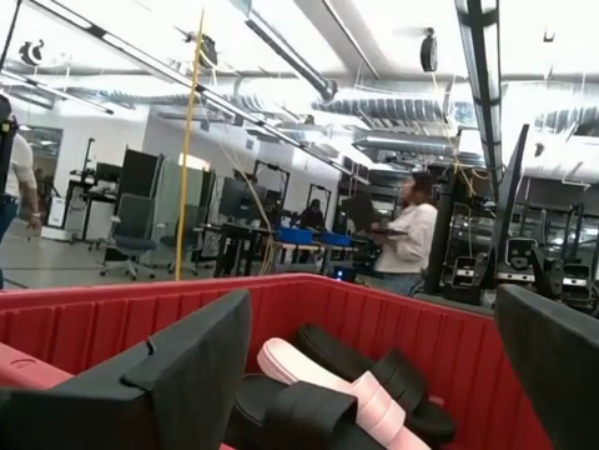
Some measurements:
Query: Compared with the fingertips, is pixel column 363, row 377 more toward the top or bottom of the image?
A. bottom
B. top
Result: A
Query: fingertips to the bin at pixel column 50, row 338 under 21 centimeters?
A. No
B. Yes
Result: A
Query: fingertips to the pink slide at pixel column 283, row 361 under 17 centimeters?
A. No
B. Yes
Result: A
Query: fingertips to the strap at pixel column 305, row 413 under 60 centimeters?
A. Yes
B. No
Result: A
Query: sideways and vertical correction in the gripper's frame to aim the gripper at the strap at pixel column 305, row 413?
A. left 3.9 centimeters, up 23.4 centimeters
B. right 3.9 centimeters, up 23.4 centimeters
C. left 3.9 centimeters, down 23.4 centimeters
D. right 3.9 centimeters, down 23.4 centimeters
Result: C
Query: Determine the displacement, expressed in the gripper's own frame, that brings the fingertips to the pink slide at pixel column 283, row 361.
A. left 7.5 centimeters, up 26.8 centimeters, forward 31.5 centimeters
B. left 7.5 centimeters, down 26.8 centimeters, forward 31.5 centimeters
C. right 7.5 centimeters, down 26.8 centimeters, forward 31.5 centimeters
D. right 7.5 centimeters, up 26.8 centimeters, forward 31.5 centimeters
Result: B
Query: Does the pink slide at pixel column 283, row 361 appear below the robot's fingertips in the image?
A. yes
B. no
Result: A
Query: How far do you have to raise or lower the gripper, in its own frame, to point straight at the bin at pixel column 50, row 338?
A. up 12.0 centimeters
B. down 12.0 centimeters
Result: B
